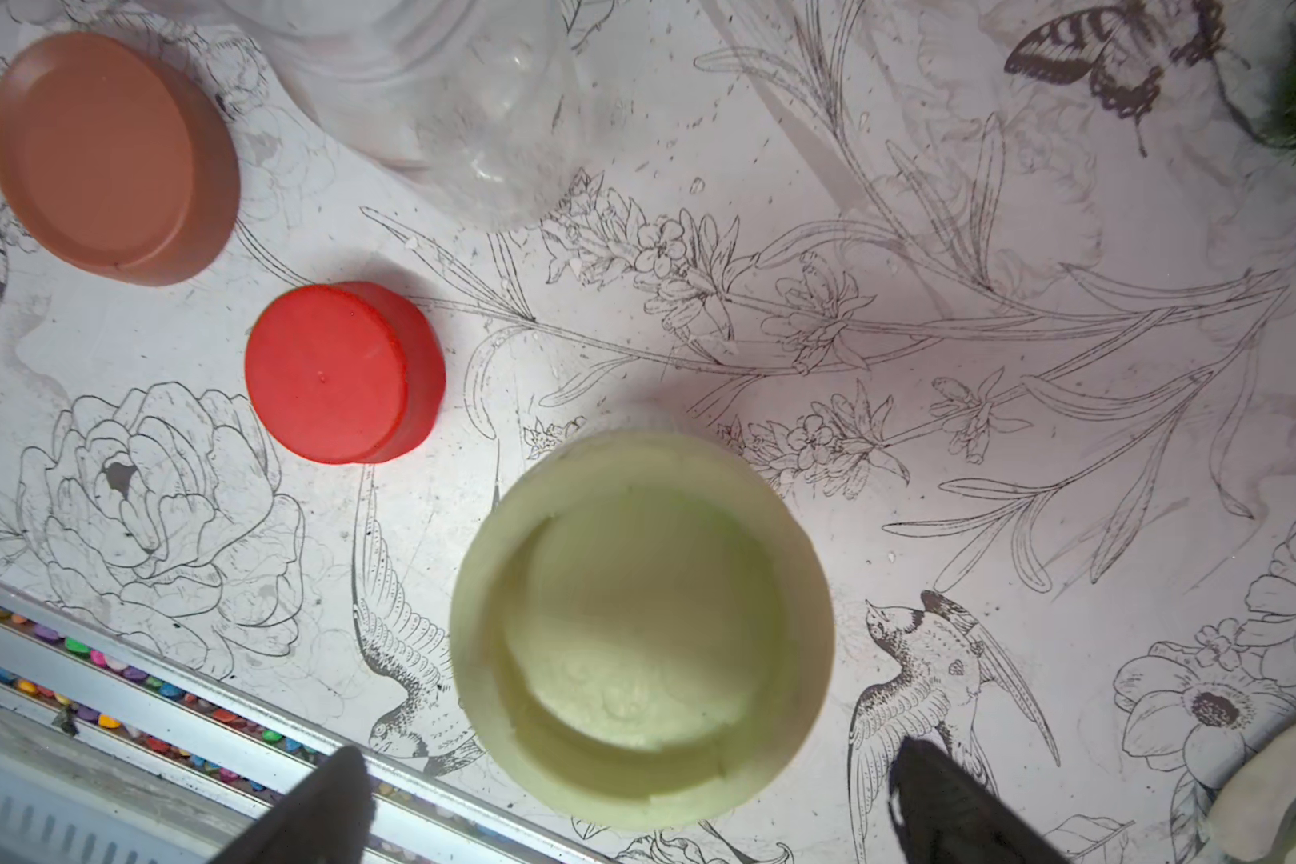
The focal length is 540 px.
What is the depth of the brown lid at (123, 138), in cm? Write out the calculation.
True size ~ 8.1 cm
Edge pixels: (65, 259), (160, 63)
Size in pixels = sqrt((160 - 65)**2 + (259 - 63)**2) = 218 px
Distance = focal length * true size / size in pixels = 540 * 8.1 / 218 = 20.1 cm
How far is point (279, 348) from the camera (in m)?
0.207
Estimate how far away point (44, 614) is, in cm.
26.1
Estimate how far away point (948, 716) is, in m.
0.258
